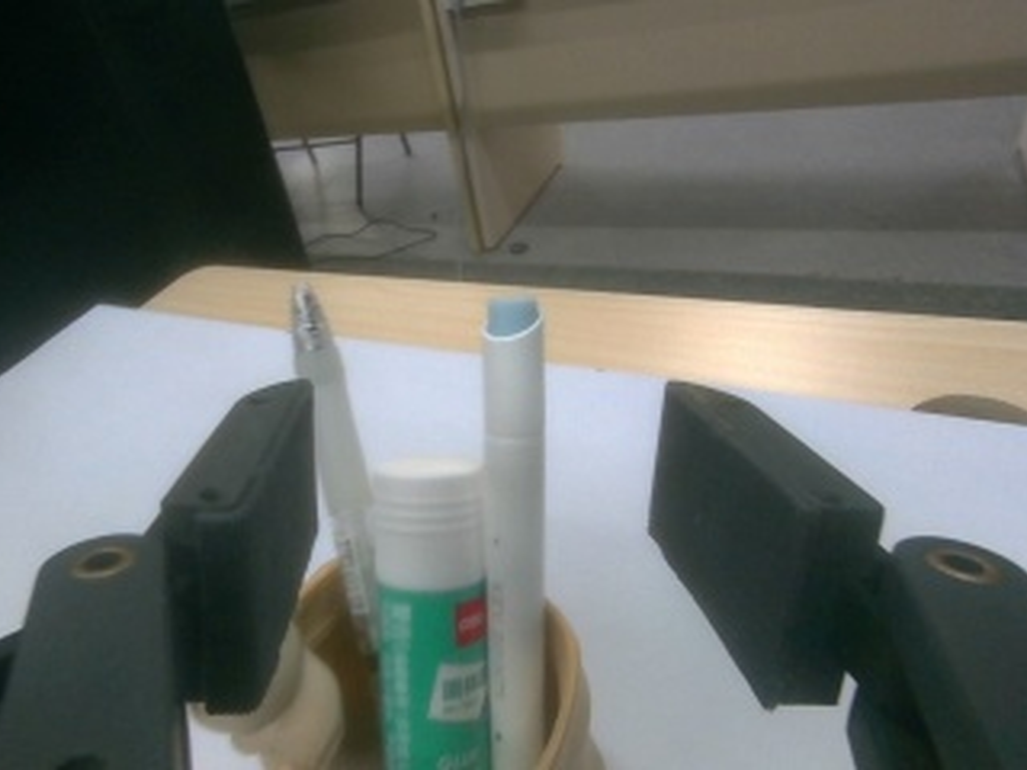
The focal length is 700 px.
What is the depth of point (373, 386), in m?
0.375
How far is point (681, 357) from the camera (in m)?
0.367
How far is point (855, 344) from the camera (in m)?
0.345
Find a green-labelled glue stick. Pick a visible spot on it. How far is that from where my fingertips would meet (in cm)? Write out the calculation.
Where the fingertips would meet: pixel (477, 425), depth ≈ 11.2 cm
Green-labelled glue stick: pixel (431, 611), depth ≈ 15.0 cm
Forward = object depth - fingertip depth = 15.0 - 11.2 = 3.8 cm
Right of the fingertips ≈ -0.7 cm
Down from the fingertips ≈ 4.2 cm
Straight-line distance = √(forward² + right² + down²) = √(3.8² + (-0.7)² + 4.2²) = 5.7 cm
